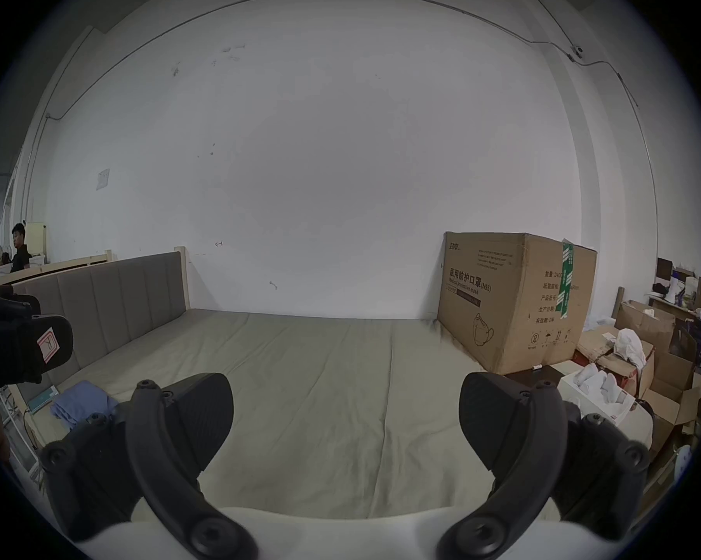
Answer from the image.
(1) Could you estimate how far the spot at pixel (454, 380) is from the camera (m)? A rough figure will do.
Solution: Roughly 0.62 metres.
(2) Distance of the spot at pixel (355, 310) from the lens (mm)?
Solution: Roughly 1184 millimetres.
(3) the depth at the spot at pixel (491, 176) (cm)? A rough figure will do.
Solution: Roughly 105 centimetres.
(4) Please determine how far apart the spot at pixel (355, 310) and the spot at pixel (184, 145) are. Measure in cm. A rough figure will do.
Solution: Roughly 149 centimetres.
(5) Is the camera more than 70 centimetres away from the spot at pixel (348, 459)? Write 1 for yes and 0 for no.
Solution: 0
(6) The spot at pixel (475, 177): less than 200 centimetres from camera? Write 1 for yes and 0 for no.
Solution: 1
